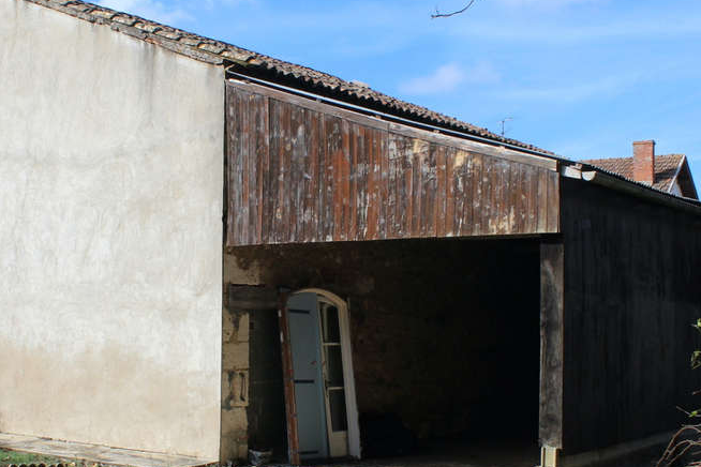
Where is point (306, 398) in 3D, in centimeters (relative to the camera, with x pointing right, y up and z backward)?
(-51, -189, -1077)

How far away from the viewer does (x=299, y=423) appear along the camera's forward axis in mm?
10661

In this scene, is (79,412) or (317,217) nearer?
(317,217)

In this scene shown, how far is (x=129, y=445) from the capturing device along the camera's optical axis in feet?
35.0

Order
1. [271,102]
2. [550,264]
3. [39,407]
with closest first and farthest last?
[550,264], [271,102], [39,407]

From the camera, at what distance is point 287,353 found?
34.2 ft

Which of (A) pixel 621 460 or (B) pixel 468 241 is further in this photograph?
(B) pixel 468 241

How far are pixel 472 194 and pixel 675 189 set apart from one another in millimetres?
29454

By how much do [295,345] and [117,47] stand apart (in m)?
4.08

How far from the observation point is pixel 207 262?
10.2 meters

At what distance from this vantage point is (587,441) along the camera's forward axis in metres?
8.68

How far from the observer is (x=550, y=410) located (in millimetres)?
8104

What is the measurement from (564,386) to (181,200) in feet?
15.5

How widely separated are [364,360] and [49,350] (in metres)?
3.92

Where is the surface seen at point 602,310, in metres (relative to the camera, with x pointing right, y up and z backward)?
(2.36, -0.72, -9.05)

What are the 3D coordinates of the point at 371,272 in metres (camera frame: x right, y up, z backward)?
(0.25, -0.49, -11.80)

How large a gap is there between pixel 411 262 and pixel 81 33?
5.01 metres

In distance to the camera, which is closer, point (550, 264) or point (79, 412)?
point (550, 264)

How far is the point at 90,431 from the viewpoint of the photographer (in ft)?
36.4

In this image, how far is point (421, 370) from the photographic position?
12.5 m

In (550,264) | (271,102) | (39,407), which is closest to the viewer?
(550,264)

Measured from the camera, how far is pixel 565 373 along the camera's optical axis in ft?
26.7

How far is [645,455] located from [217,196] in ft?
17.2
